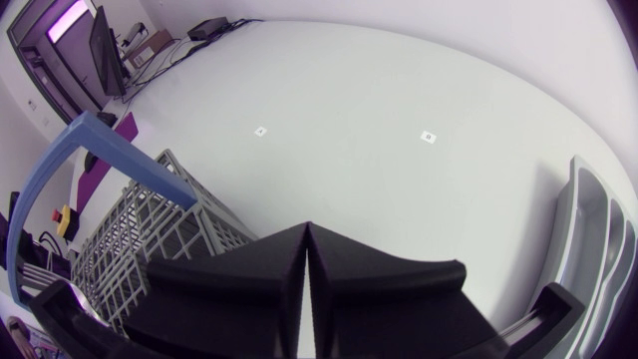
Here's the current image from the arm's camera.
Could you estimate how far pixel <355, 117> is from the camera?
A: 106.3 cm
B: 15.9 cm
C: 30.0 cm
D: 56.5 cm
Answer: C
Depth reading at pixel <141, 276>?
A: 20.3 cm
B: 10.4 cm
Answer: B
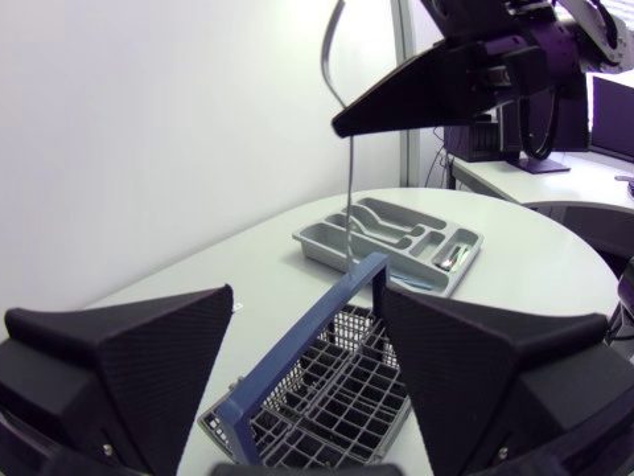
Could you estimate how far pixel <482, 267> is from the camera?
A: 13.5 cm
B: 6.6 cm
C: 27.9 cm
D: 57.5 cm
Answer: D
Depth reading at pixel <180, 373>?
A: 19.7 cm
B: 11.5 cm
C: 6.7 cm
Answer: C
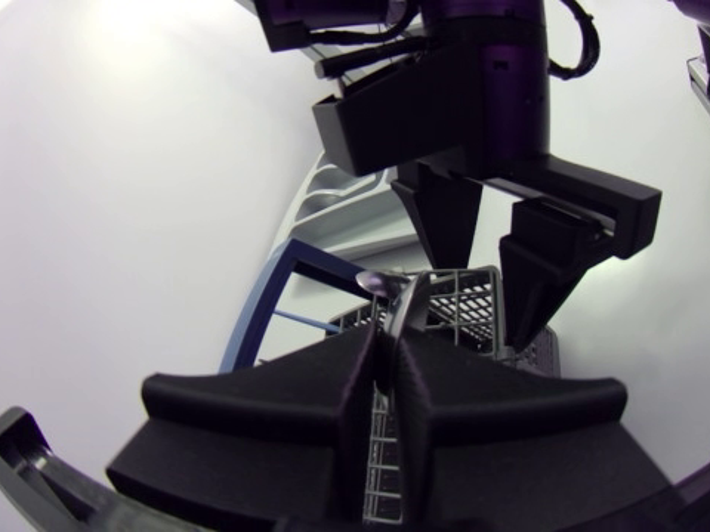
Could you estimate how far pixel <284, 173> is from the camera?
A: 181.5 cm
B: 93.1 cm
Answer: B
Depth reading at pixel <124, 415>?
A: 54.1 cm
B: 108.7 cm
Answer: A
